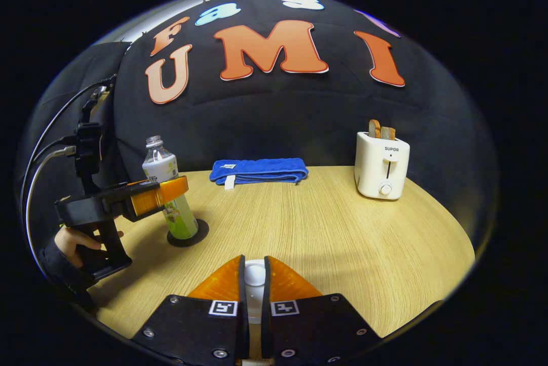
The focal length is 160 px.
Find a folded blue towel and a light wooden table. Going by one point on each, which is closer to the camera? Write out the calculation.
Folded blue towel: pixel (259, 171), depth ≈ 53.4 cm
Light wooden table: pixel (333, 239), depth ≈ 23.8 cm
Compare the depths: 23.8 < 53.4
Answer: light wooden table
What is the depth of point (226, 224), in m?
0.322
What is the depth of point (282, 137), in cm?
55.3
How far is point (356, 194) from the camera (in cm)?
35.9
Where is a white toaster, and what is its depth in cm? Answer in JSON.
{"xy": [381, 165], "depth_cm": 27.8}
